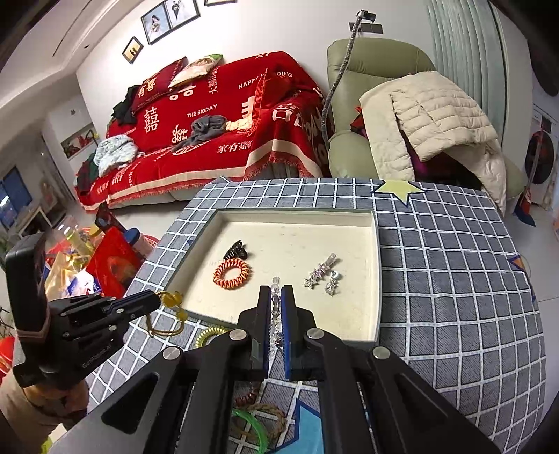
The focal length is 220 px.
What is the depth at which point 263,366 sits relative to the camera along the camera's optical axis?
0.216ft

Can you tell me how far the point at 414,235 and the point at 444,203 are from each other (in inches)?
5.53

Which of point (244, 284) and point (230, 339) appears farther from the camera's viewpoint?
point (244, 284)

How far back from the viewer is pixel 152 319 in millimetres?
294

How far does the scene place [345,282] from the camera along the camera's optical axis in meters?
0.277

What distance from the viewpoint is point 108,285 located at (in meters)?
0.431

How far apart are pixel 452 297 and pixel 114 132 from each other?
2.994m

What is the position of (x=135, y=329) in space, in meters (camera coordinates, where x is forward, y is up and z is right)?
(0.285, -0.154, -0.234)

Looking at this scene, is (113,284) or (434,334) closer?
(434,334)

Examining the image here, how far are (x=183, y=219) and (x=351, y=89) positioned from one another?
109.4 cm

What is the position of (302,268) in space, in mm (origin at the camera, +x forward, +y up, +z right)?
(310, -43, 42)

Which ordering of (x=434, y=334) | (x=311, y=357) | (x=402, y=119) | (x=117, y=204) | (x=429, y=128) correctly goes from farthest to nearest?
(x=117, y=204) → (x=402, y=119) → (x=429, y=128) → (x=434, y=334) → (x=311, y=357)

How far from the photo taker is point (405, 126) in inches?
19.76

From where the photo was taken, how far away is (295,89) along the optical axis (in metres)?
1.186

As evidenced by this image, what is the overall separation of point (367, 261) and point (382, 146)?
1.631ft

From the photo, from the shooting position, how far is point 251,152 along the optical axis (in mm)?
946

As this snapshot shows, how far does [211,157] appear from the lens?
44.11 inches

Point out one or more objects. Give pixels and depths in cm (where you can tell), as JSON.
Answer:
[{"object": "green bangle", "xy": [253, 430]}, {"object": "black clip", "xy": [237, 252], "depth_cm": 34.0}, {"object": "brown coil tie", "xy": [245, 398]}, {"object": "tan ring", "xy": [268, 415]}, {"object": "checked tablecloth", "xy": [454, 297], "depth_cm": 21.1}, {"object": "red sofa", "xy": [209, 132], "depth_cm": 126.7}]
